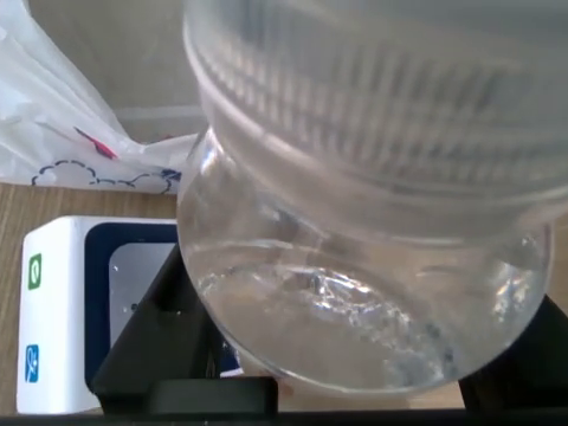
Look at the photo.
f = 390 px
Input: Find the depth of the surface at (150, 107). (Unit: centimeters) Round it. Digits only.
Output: 32
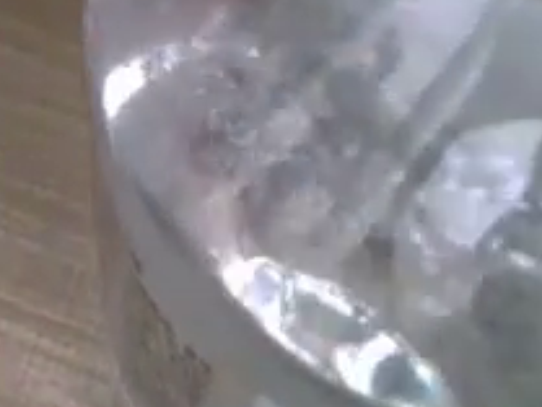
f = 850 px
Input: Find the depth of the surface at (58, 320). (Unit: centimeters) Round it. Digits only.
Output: 20
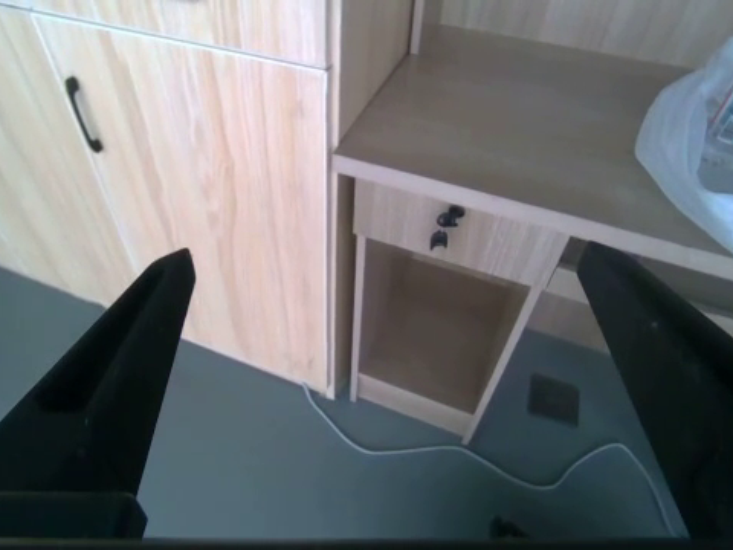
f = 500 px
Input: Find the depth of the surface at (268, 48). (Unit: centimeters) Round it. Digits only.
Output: 52
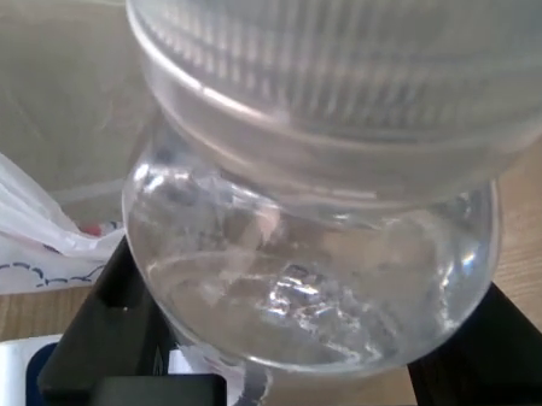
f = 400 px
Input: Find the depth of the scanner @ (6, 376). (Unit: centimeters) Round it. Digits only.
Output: 15
